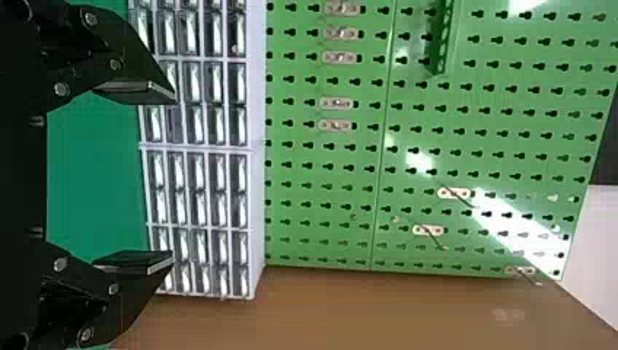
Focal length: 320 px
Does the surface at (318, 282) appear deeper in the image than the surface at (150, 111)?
Yes.
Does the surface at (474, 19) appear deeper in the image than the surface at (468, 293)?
No.
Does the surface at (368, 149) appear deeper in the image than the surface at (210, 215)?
Yes.
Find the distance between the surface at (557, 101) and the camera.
76 centimeters.
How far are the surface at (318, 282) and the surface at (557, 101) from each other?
76 centimeters.
